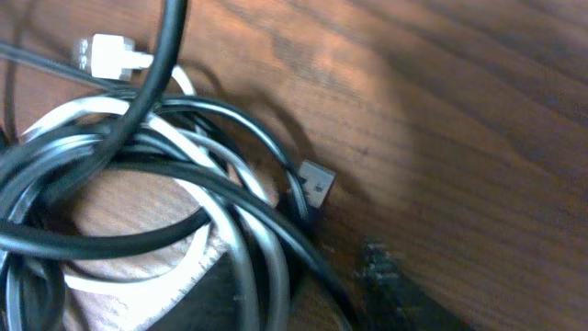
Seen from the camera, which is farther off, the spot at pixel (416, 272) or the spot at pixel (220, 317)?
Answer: the spot at pixel (416, 272)
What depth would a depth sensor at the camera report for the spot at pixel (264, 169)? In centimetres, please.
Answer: 10.9 cm
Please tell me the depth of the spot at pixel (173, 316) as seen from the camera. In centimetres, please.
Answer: 6.1 cm
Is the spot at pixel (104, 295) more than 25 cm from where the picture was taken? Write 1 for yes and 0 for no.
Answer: 0
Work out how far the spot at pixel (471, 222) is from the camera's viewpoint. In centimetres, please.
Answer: 10.1 cm
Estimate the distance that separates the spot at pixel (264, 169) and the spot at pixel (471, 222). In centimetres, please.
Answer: 7.4 cm
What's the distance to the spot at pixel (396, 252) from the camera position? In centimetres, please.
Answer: 10.2 cm
